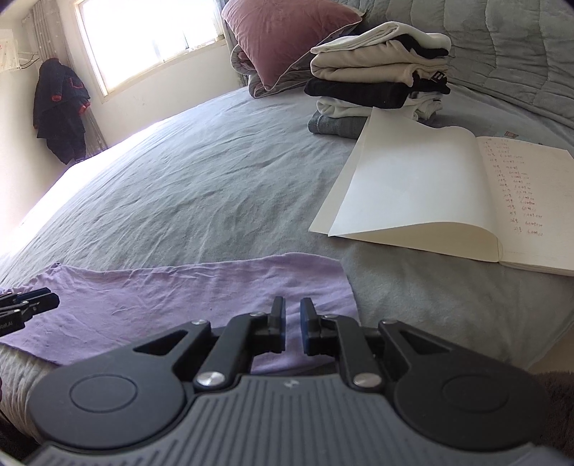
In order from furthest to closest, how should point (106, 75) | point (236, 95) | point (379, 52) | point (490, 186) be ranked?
point (106, 75) > point (236, 95) > point (379, 52) > point (490, 186)

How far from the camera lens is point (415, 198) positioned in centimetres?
19.5

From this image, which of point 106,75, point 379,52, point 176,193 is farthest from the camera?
point 106,75

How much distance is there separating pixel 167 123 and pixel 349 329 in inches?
57.48

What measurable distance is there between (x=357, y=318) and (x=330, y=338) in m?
0.07

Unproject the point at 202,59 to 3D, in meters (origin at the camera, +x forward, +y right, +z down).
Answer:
(2.059, -0.848, -1.733)

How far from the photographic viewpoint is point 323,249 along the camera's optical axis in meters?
0.22

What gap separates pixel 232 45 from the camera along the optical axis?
6.234ft

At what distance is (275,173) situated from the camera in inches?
14.21

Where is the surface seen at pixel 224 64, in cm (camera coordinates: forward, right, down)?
(212.9, -63.5, -168.1)

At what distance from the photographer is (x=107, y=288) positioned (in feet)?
0.86

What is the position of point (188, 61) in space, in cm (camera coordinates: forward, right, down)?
(204.1, -98.7, -171.4)

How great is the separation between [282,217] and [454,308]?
185 mm

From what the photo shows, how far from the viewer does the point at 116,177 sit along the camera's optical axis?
686 mm

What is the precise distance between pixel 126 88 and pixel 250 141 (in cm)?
255.2

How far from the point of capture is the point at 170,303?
21.4cm

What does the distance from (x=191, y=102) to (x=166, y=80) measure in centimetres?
36.0

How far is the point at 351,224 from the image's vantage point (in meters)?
0.21

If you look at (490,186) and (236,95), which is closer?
(490,186)

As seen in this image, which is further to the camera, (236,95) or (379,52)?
(236,95)

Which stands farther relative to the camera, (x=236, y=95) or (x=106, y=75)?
(x=106, y=75)

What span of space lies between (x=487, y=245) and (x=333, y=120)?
1.101ft

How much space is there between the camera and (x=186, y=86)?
218.1 centimetres
